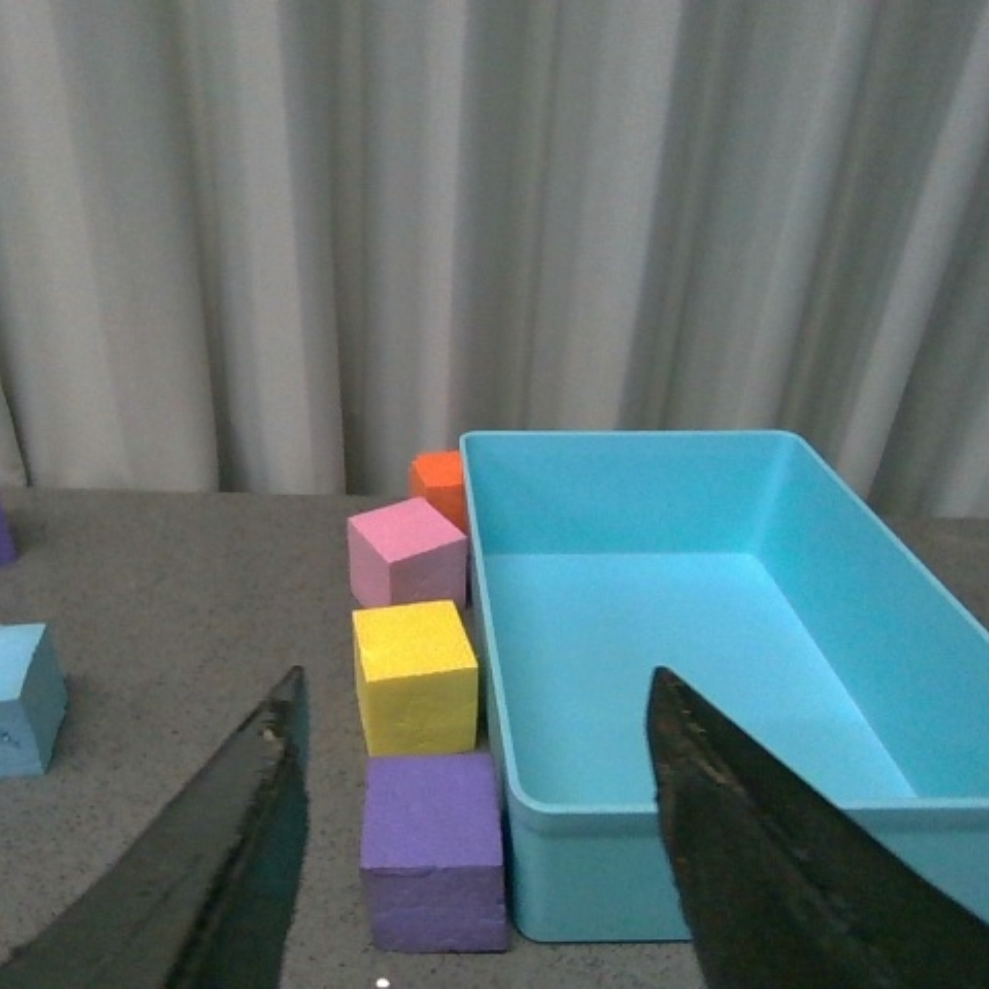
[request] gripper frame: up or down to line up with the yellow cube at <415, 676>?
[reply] Down.
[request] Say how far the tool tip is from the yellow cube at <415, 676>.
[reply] 329 millimetres.
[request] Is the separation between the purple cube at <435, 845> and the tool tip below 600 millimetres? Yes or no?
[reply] Yes.
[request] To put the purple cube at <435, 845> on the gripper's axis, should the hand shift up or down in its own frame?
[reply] Down.
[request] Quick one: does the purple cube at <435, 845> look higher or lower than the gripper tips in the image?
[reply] Lower.
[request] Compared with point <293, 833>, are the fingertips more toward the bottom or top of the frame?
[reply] Top.
